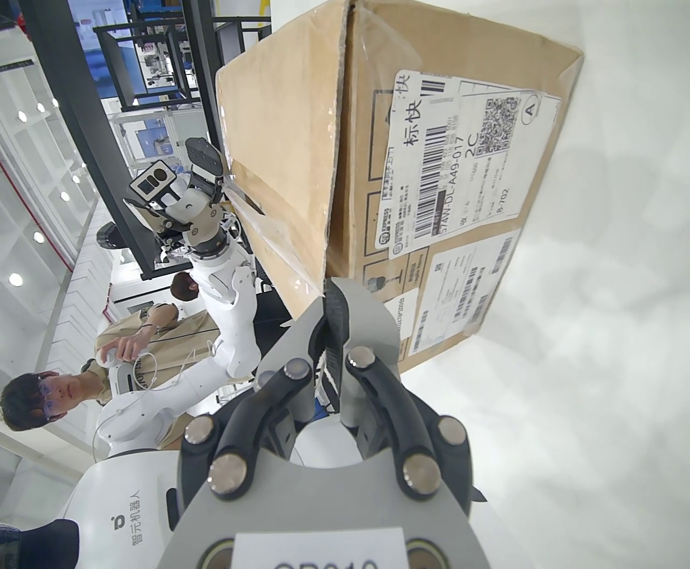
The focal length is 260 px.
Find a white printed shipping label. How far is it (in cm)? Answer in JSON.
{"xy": [463, 160], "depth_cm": 13.3}
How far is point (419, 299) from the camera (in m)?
0.18
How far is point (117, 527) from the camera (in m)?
0.36
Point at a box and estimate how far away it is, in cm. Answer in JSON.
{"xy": [280, 134], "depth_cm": 14.4}
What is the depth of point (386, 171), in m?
0.12
